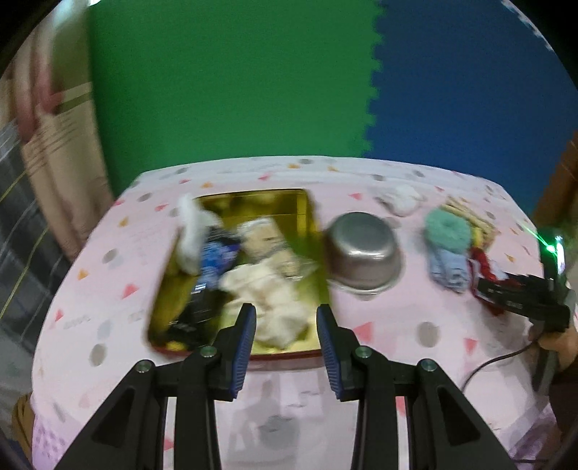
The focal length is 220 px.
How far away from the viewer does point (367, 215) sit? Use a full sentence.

From where the picture was taken, point (367, 215) is about 288 mm away.

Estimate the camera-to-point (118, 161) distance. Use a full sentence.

The camera sees point (118, 161) at a depth of 514 mm.

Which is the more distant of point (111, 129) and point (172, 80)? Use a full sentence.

Of point (111, 129) and point (172, 80), the more distant from the viewpoint is point (111, 129).

